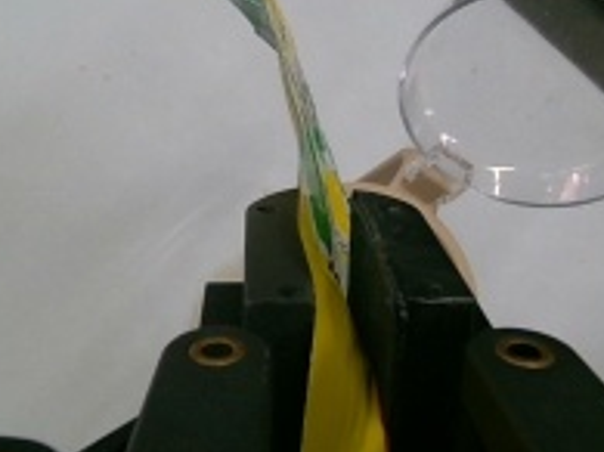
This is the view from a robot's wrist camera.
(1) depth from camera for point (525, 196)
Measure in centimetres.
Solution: 22.6 cm.
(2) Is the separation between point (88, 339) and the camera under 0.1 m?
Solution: No
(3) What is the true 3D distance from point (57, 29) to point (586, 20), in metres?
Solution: That's roughly 0.226 m.
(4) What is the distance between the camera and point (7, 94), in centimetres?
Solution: The camera is 28.6 cm from point (7, 94).
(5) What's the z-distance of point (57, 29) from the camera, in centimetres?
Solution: 30.5 cm or so.
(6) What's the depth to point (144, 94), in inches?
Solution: It's 12.3 in away.
